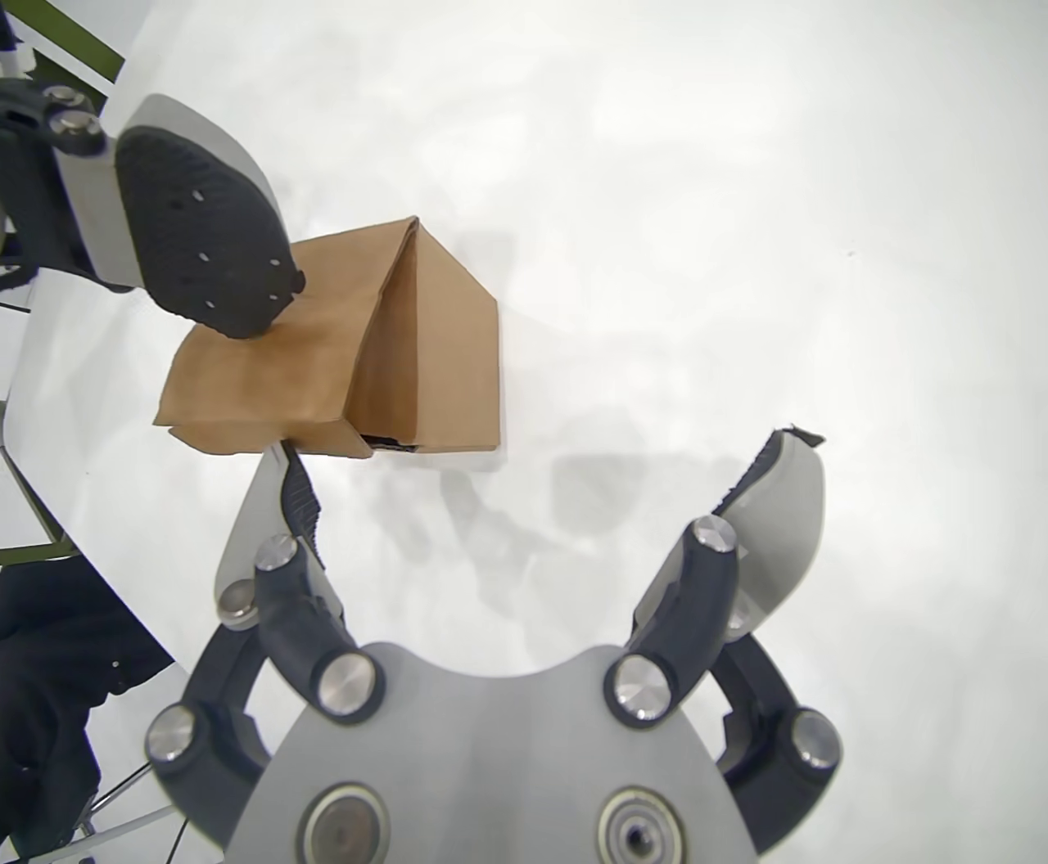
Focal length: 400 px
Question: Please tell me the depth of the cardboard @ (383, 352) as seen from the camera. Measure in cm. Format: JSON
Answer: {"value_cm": 13}

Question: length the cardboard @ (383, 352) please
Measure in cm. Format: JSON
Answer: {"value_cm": 13}

